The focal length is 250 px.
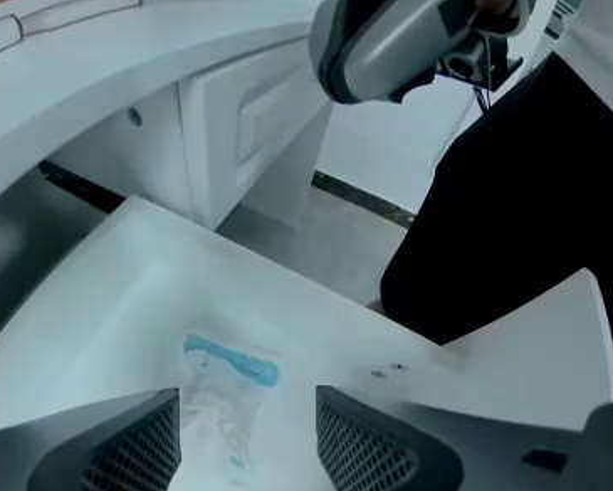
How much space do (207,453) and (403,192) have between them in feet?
3.261

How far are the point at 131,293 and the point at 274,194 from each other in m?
0.692

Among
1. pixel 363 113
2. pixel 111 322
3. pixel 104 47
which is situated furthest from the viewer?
pixel 363 113

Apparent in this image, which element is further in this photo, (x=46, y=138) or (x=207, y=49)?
(x=207, y=49)

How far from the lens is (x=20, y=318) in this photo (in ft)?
0.356

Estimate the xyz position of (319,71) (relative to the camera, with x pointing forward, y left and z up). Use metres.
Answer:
(0.110, -0.009, 0.081)

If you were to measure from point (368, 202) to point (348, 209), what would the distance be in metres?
0.087

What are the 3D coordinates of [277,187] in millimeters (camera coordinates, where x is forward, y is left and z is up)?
(828, 90, 191)

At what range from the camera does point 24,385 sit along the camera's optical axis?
11.0cm

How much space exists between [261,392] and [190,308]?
0.096 metres

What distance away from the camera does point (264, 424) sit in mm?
175

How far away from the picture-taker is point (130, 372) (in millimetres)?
168

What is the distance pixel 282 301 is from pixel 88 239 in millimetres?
170

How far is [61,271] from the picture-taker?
140 mm

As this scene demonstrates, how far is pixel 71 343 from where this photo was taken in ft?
0.501

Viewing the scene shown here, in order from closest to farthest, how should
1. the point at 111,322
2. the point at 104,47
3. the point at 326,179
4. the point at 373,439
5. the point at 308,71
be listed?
the point at 373,439, the point at 104,47, the point at 111,322, the point at 308,71, the point at 326,179

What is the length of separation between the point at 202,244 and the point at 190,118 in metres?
0.093

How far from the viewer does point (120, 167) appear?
7.28 inches

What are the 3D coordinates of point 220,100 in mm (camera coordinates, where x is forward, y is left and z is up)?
(163, 57, 105)

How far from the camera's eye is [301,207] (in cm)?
86.7

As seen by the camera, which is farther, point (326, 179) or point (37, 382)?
point (326, 179)

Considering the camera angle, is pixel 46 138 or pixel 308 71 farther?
pixel 308 71

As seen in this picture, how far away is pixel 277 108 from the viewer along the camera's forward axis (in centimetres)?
28.0
